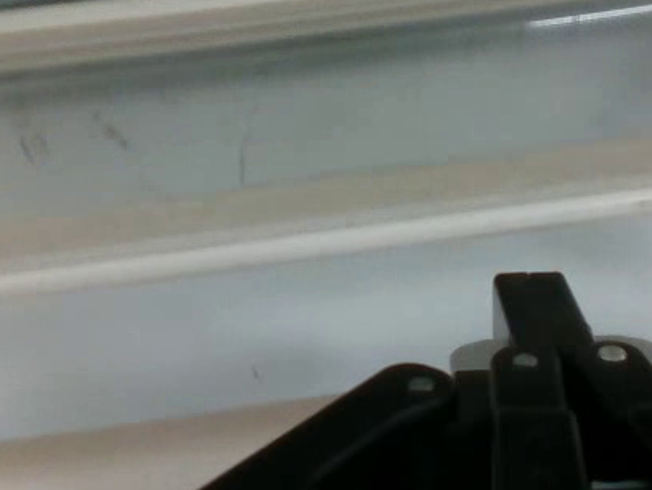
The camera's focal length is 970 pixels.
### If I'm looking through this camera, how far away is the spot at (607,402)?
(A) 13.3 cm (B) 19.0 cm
(A)

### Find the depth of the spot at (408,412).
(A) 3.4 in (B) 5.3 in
(B)

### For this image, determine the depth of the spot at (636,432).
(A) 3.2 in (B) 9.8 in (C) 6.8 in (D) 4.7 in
(D)

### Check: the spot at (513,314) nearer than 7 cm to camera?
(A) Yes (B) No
(B)

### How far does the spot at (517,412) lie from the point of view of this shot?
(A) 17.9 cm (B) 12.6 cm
(B)

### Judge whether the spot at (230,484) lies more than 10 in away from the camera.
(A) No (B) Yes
(A)

